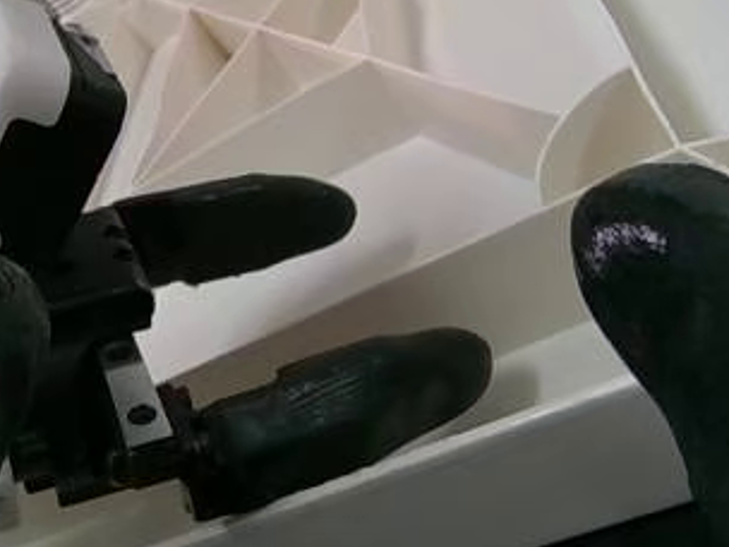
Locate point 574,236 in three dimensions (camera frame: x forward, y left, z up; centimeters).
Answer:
(10.7, -2.2, 0.4)

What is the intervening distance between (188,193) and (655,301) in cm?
17.2

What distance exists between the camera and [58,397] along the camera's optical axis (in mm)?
199

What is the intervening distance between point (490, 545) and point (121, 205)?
114mm

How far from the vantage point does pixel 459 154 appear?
11.47 inches

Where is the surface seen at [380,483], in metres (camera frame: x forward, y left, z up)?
(0.193, -0.002, -0.039)

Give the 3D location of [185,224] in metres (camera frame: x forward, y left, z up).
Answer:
(0.243, 0.045, 0.013)

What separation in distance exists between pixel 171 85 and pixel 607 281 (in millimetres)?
330

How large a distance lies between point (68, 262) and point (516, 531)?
4.07 inches

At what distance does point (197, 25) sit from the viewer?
0.441m

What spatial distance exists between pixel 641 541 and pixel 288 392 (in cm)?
6.9

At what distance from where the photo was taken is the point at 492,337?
228 millimetres

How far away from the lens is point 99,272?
202 mm

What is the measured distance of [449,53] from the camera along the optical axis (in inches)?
13.25

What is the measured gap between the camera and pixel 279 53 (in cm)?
36.9

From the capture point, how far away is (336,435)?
196 mm

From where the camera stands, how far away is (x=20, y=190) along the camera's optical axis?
0.177 m

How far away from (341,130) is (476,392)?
0.435 ft
